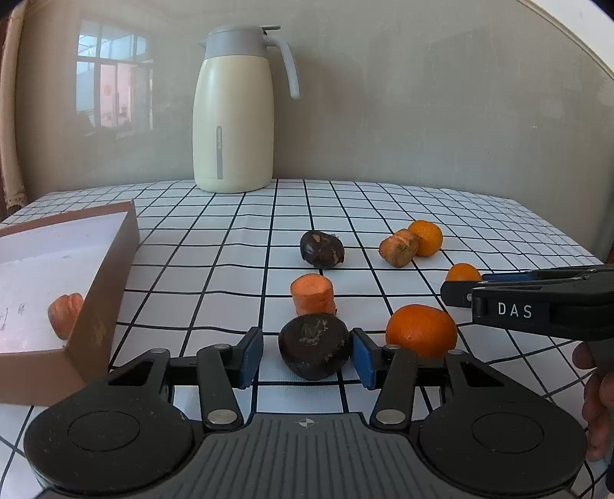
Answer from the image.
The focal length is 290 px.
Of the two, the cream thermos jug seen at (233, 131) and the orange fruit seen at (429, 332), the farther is the cream thermos jug.
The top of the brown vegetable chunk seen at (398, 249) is 3.1 cm above the tabletop.
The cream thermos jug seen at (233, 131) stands 25.3 cm high.
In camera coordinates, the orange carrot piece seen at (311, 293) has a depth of 18.0 cm.
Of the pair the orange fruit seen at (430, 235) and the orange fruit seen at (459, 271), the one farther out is the orange fruit seen at (430, 235).
